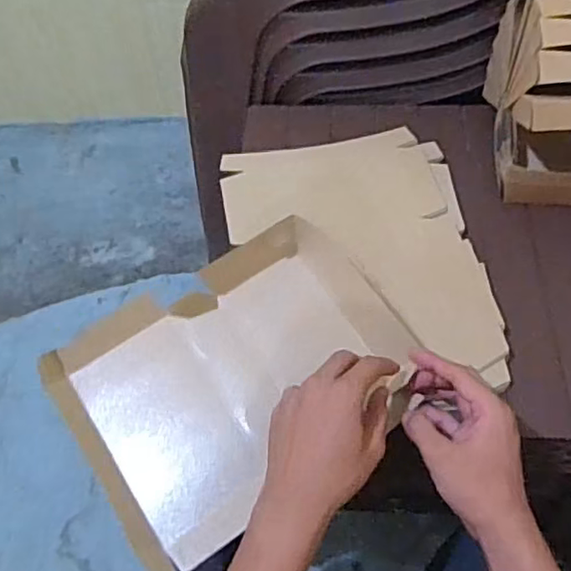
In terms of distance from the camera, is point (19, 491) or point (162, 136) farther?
point (162, 136)

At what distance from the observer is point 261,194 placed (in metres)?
0.718

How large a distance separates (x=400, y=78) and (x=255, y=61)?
195 mm

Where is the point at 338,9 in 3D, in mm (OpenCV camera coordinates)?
(67, -348, 797)

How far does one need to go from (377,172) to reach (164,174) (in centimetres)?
95.5

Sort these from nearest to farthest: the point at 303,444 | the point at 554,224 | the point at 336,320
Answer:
1. the point at 303,444
2. the point at 336,320
3. the point at 554,224

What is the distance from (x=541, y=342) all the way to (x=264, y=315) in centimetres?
27.8

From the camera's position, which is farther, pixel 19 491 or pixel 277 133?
pixel 19 491

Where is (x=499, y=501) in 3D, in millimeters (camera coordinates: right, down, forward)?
(155, 156, 453)

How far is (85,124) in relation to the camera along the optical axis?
1704mm

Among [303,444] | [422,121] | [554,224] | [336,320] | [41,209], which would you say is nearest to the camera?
[303,444]

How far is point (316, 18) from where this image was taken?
80.2 centimetres

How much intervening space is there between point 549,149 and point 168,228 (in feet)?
3.237

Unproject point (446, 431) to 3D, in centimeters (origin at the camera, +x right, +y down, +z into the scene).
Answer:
(13.6, 12.3, 53.1)

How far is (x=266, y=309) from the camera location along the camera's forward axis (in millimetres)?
601

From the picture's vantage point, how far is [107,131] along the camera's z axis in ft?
5.536

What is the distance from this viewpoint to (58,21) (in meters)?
1.521

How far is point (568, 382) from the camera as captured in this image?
0.601 metres

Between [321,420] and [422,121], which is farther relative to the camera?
[422,121]

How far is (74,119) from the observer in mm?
1728

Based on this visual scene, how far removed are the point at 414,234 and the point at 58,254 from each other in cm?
104.9

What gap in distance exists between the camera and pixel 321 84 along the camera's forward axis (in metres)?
0.855

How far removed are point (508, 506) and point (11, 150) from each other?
1574mm
